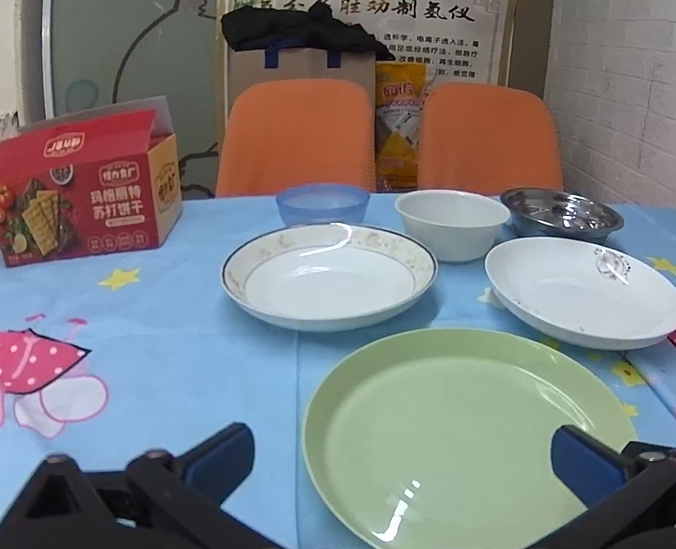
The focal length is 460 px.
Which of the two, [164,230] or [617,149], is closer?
[164,230]

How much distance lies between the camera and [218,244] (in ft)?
1.579

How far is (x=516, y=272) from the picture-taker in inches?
15.18

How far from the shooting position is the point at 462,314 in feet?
1.141

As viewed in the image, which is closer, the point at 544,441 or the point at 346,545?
the point at 346,545

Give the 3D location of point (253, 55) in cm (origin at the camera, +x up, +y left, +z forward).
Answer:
(62.4, 25.9, 118.7)

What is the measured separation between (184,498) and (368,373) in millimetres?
209

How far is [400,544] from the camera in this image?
0.175 meters

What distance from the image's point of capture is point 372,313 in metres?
0.303

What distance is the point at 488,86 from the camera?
3.335ft

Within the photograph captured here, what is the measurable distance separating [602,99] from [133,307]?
118.8 cm

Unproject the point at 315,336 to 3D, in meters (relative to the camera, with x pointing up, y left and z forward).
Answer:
(-0.044, 0.016, 0.325)

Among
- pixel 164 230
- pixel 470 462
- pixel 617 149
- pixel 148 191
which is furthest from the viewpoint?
pixel 617 149

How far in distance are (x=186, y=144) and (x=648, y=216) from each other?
143.0cm

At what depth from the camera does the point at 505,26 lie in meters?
1.279

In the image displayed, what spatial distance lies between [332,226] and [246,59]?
97.9 cm

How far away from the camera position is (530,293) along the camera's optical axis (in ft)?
1.210

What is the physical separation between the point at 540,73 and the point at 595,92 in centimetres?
36.5

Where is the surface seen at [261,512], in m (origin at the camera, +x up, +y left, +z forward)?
(-0.111, 0.040, 0.194)

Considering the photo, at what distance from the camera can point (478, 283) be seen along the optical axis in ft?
1.305

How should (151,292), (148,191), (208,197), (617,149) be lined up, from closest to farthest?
(151,292) < (148,191) < (617,149) < (208,197)

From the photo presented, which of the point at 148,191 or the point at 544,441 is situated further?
the point at 148,191

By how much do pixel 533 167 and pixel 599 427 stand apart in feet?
3.077
